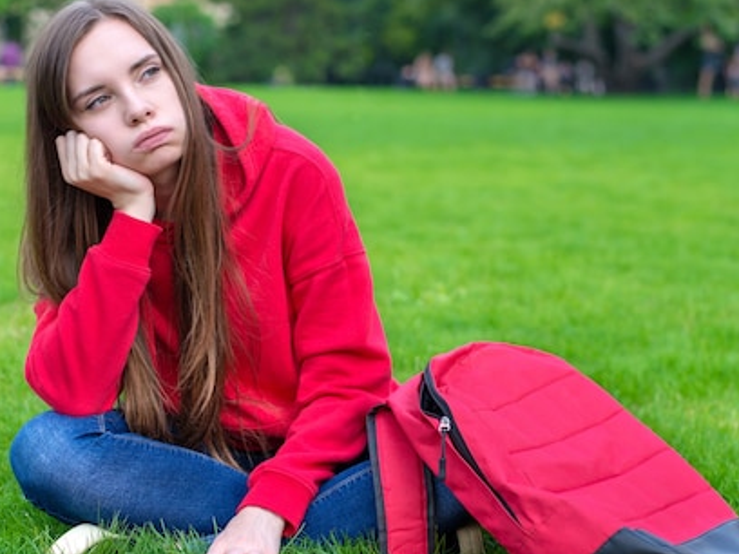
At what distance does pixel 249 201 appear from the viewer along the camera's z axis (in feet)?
8.37

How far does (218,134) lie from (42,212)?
0.41 meters

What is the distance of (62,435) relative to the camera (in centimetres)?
255

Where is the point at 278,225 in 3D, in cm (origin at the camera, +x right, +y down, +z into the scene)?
(-19, -11, 255)

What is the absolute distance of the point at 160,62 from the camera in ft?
7.97

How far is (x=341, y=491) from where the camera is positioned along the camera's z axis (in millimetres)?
2504

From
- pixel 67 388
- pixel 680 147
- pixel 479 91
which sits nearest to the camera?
pixel 67 388

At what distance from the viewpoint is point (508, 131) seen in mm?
17109

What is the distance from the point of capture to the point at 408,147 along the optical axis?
13.8m

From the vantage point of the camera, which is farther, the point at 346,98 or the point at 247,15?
the point at 247,15

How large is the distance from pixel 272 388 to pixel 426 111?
2043 centimetres

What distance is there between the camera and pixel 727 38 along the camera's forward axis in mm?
32659

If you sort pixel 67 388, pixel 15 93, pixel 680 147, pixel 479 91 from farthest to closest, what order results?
pixel 479 91 → pixel 15 93 → pixel 680 147 → pixel 67 388

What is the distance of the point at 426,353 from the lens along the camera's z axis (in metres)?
4.44

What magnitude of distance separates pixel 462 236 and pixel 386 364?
15.7 feet

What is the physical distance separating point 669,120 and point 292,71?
2428 centimetres

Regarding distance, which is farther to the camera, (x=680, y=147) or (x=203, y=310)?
(x=680, y=147)

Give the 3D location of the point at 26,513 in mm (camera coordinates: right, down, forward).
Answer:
(-794, 547, 2727)

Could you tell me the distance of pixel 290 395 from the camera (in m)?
2.69

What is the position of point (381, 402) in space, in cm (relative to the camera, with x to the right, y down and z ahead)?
(2, 26, 247)

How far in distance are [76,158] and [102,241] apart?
0.18 metres

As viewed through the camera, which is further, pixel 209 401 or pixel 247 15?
pixel 247 15

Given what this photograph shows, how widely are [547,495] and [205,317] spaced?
83cm
